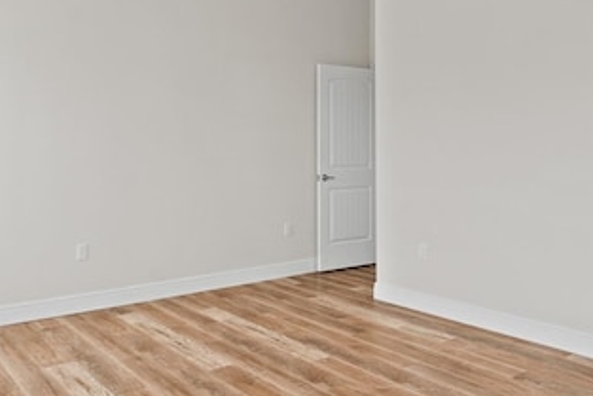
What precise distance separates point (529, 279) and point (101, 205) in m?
2.99

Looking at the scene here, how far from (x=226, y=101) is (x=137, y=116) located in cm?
87

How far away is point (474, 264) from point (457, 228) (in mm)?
268

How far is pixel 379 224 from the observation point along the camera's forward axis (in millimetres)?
5029

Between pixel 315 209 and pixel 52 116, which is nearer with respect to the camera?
pixel 52 116

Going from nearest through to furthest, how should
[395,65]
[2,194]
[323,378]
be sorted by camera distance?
[323,378] < [2,194] < [395,65]

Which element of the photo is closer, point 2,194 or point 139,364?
point 139,364

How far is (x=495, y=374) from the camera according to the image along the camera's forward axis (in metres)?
3.49

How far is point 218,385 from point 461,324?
1934mm

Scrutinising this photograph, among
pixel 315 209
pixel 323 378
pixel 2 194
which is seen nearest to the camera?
pixel 323 378

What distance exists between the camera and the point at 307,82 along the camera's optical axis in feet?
19.4

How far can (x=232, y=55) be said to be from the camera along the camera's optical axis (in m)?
5.35

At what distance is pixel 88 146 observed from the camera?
4501 millimetres

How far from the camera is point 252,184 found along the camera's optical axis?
18.2 feet

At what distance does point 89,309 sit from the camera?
453 centimetres

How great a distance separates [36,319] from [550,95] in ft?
12.1

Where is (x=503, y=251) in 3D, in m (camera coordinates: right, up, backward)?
(1.31, -0.33, -4.23)

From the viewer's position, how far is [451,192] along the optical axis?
4.51 meters

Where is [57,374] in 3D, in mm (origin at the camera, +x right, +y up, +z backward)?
(-1293, -948, -3279)

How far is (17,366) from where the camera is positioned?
3.37 metres

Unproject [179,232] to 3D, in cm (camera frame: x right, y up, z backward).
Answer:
(-98, -28, -508)

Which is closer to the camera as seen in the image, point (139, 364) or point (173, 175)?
point (139, 364)

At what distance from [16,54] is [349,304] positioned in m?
3.07
